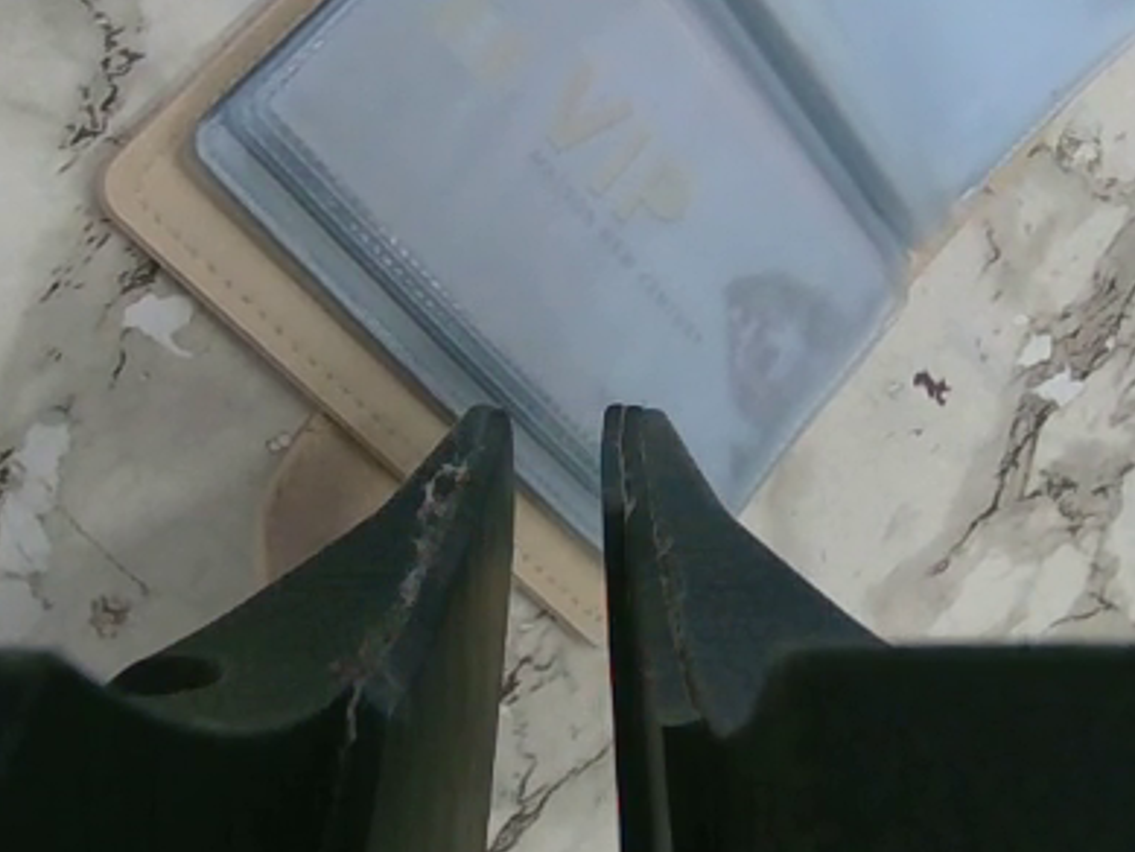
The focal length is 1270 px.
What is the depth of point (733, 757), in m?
0.042
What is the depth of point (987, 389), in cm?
23.2
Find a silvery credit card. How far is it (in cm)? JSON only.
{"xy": [517, 150], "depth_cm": 16.7}
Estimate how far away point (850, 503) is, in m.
0.219
